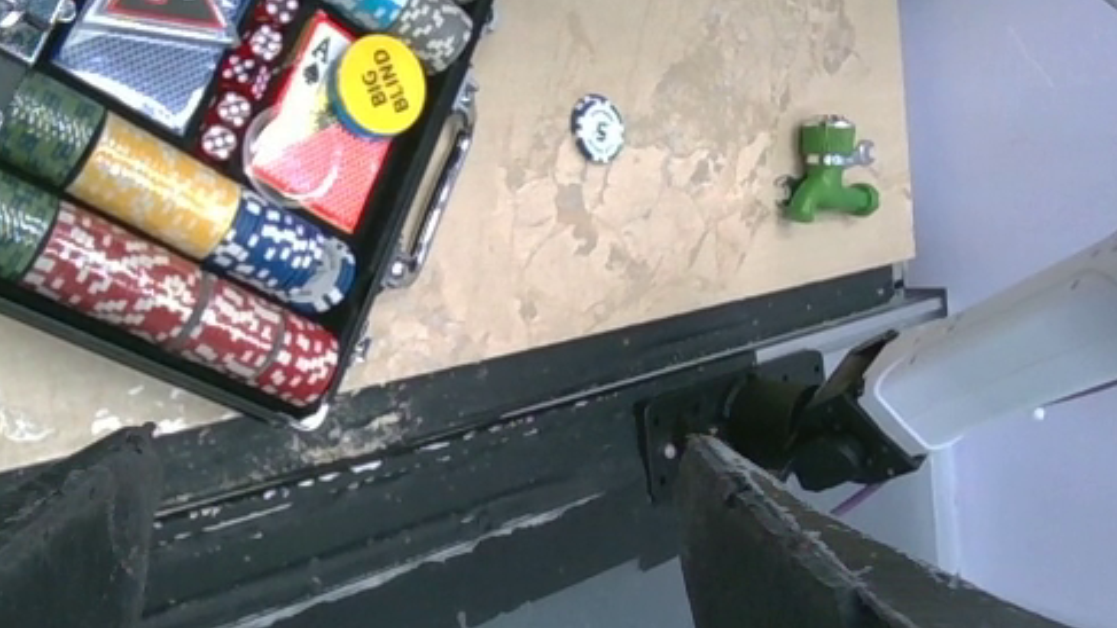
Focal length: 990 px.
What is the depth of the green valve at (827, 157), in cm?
75.8
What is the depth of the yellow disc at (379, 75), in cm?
49.0
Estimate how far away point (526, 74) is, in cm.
60.1
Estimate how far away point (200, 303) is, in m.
0.431
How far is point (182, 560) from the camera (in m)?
0.473
